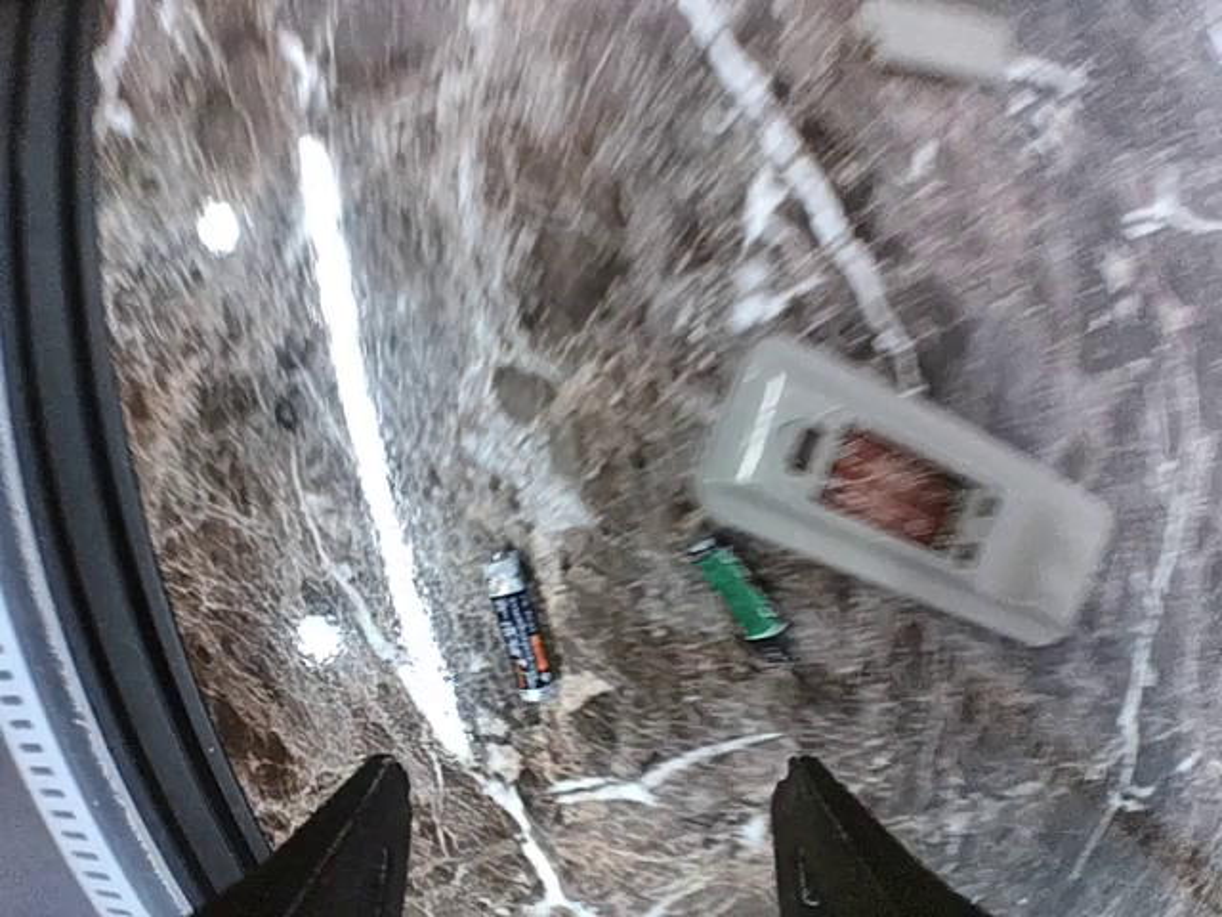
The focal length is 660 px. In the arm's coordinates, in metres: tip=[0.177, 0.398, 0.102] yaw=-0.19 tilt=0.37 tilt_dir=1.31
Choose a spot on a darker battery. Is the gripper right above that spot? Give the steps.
Darker battery: at (520, 625)
Going straight down, the gripper lands at: (588, 623)
Error right in the image ≈ -0.018 m
Error up in the image ≈ 0.003 m
Image right, in the arm's axes = (cos(yaw), sin(yaw)) = (cos(-0.19), sin(-0.19)) = (0.982, -0.189)
Image up, in the arm's axes = (-sin(yaw), cos(yaw)) = (0.189, 0.982)
Move = error right · image right + error up · image up = -0.018 · (0.982, -0.189) + 0.003 · (0.189, 0.982) = (-0.017, 0.006) m
New position = tip + move = (0.177, 0.398) + (-0.017, 0.006) = (0.160, 0.404) m
Distance to move = √((-0.017)² + 0.006²) = 0.018 m
Lined up (within 0.02 m)? 0.018 < 0.02, so yes
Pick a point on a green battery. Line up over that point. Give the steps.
Green battery: at (739, 595)
Going straight down, the gripper lands at: (588, 623)
Error right in the image ≈ 0.041 m
Error up in the image ≈ 0.010 m
Image right, in the arm's axes = (cos(yaw), sin(yaw)) = (cos(-0.19), sin(-0.19)) = (0.982, -0.189)
Image up, in the arm's axes = (-sin(yaw), cos(yaw)) = (0.189, 0.982)
Move = error right · image right + error up · image up = 0.041 · (0.982, -0.189) + 0.010 · (0.189, 0.982) = (0.042, 0.002) m
New position = tip + move = (0.177, 0.398) + (0.042, 0.002) = (0.219, 0.400) m
Distance to move = √(0.042² + 0.002²) = 0.042 m
Lined up before moving (within 0.02 m)? 0.042 ≥ 0.02, so no
